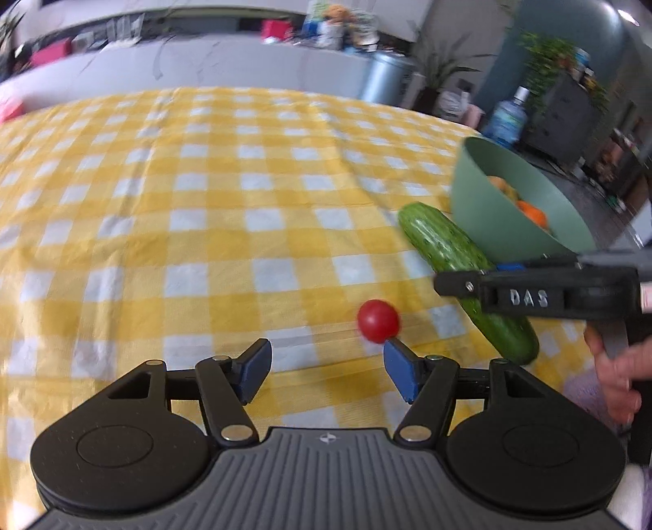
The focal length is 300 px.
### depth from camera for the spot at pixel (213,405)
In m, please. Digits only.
0.070

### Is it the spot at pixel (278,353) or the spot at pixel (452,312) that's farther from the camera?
spot at pixel (452,312)

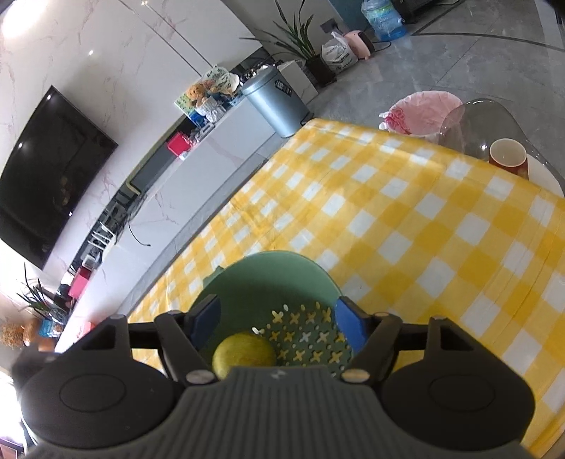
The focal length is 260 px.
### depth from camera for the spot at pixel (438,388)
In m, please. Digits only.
0.048

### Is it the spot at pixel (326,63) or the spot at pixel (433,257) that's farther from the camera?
spot at pixel (326,63)

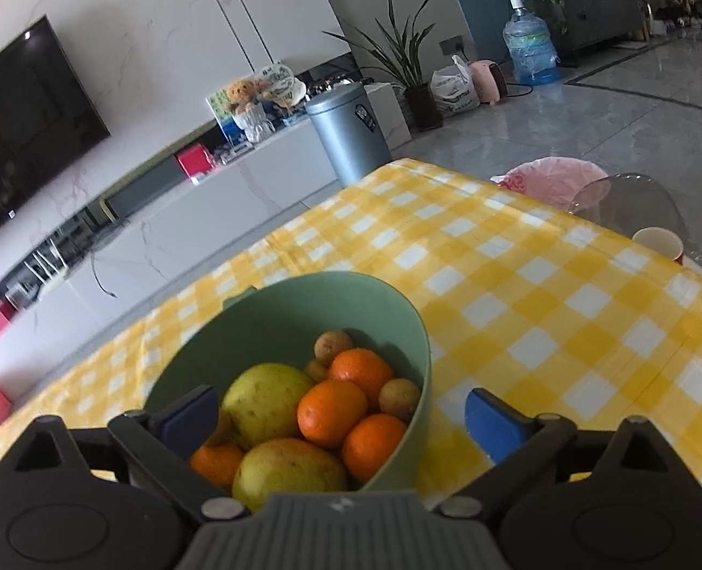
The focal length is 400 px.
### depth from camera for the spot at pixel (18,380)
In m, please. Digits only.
1.442

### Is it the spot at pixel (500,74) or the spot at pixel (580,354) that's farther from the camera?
spot at pixel (500,74)

